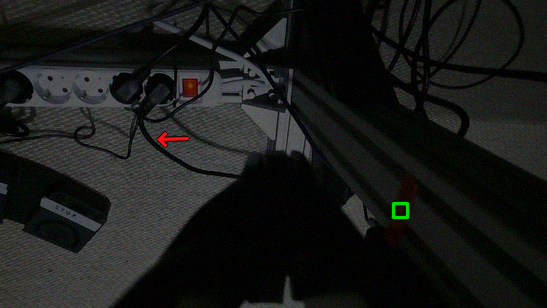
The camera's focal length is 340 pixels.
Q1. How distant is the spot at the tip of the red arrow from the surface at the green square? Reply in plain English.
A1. Estimated: 440 millimetres.

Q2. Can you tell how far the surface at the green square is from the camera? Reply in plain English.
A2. It's about 218 millimetres away.

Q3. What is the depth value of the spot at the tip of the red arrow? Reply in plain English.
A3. Roughly 562 millimetres.

